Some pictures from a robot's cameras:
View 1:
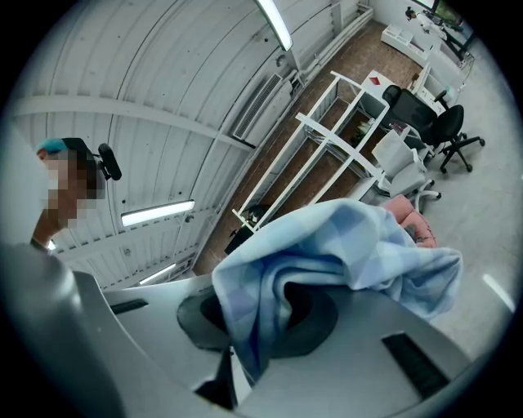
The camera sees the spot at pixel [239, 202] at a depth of 3.22 m.
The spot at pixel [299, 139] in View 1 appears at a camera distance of 2.03 m.
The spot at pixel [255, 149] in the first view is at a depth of 2.64 m.
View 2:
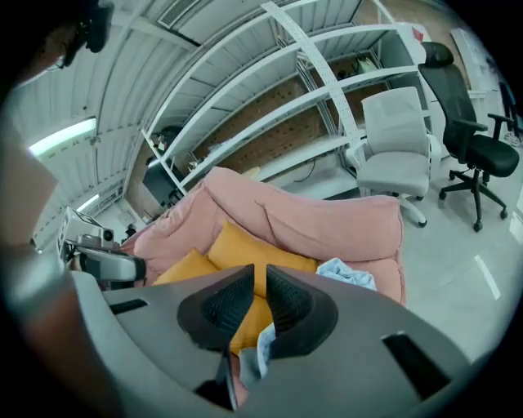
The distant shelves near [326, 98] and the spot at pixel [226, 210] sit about 1.71 m from each other.
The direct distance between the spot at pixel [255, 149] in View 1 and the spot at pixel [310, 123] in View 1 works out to 1.36 m.
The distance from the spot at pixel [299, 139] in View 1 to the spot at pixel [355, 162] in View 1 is 1.13 m.
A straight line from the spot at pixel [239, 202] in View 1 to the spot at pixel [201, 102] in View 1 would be 2.35 m long.
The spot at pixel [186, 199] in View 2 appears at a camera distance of 0.47 m.
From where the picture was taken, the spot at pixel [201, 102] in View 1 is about 1.31 m away.
